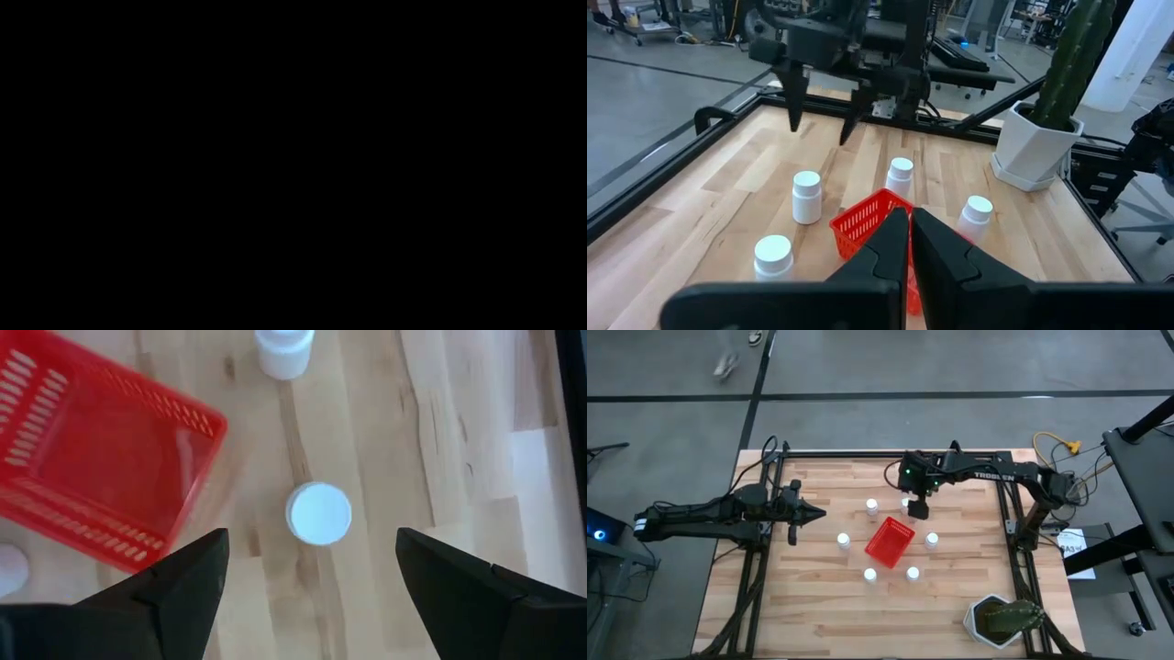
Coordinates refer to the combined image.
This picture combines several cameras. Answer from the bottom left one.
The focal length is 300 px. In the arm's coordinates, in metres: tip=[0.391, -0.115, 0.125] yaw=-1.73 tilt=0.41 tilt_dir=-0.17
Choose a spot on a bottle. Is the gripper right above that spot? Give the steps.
Bottle: at (319, 513)
Where the gripper would land: (310, 530)
Gap right in the picture ≈ 0.004 m
Gap up in the picture ≈ 0.010 m
Picture right, in the arm's axes = (cos(yaw), sin(yaw)) = (cos(-1.73), sin(-1.73)) = (-0.159, -0.987)
Picture up, in the arm's axes = (-sin(yaw), cos(yaw)) = (0.987, -0.159)
Move = gap right × picture right + gap up × picture up = 0.004 × (-0.159, -0.987) + 0.010 × (0.987, -0.159) = (0.009, -0.006) m
New position = tip + move = (0.391, -0.115) + (0.009, -0.006) = (0.400, -0.121) m
Distance to move = √(0.009² + (-0.006)²) = 0.011 m
Lined up (within 0.02 m)? 0.011 < 0.02, so yes
